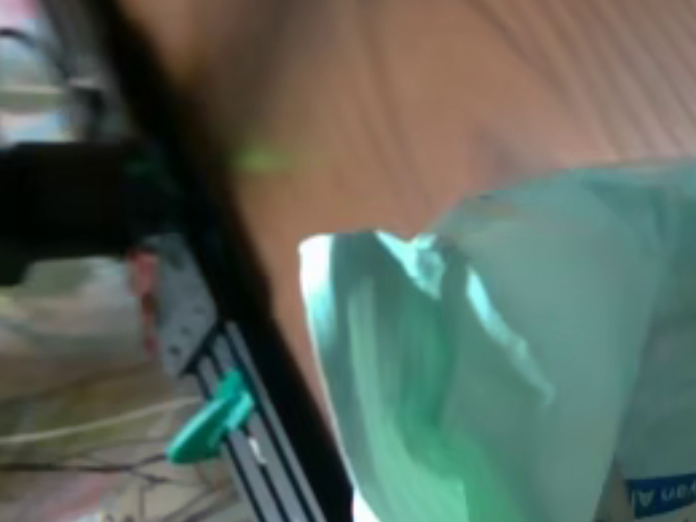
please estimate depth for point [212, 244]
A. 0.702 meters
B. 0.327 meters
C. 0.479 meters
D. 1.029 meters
C.
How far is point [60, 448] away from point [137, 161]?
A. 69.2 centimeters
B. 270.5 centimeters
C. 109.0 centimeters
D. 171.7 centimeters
D.
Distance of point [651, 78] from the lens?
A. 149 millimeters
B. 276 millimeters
B.
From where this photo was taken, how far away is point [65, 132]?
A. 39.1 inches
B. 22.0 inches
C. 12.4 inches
B.
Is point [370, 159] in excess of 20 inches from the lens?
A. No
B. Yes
A.
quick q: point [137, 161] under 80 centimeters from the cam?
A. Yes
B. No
A.
